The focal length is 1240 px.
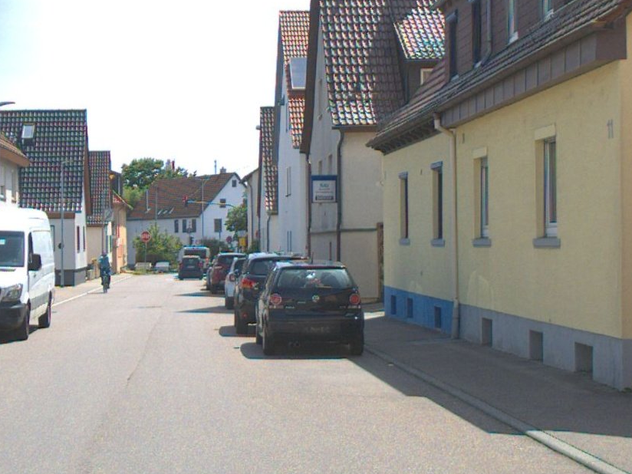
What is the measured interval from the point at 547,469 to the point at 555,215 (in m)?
7.93

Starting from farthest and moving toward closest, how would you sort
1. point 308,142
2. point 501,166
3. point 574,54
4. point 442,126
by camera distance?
point 308,142, point 442,126, point 501,166, point 574,54

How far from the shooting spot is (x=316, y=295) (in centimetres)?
1954

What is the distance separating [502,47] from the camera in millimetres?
21215

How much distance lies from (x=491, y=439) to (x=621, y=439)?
1064mm

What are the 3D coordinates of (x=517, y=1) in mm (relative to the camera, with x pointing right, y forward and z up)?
(3171, 20202, 3557)

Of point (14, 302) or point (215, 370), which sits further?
point (14, 302)

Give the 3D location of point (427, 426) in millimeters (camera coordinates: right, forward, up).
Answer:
(1006, 11437, -1645)

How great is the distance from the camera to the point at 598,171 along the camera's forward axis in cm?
1460

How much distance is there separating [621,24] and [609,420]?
4.46 meters

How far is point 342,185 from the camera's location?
36.8 meters

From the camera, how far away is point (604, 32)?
13.8 m

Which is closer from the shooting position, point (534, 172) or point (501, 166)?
point (534, 172)

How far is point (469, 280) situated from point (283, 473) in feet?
41.0

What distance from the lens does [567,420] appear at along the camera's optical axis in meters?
11.5

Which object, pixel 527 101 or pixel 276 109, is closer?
pixel 527 101

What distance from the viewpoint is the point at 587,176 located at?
15.0 meters

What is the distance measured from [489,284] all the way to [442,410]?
7.27 metres

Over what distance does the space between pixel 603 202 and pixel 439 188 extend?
9435mm

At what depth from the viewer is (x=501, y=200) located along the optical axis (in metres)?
19.0

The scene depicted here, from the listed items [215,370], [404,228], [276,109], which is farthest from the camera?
[276,109]

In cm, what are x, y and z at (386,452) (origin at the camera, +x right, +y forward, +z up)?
(56, 993, -163)

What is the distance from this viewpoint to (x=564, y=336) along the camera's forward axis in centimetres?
1591
